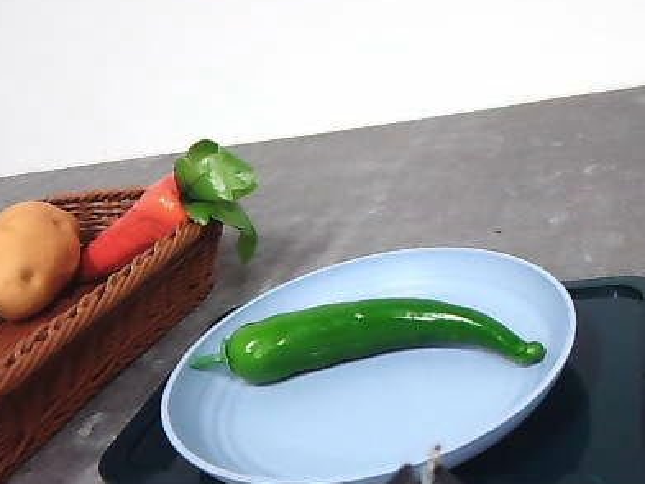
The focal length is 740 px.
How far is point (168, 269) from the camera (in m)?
0.450
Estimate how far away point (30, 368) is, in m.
0.351
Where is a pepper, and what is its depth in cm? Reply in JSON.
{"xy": [279, 347], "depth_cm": 37.2}
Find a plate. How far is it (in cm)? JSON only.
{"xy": [322, 433], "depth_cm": 34.4}
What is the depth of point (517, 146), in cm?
62.6
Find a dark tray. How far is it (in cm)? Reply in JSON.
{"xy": [599, 445], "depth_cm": 30.0}
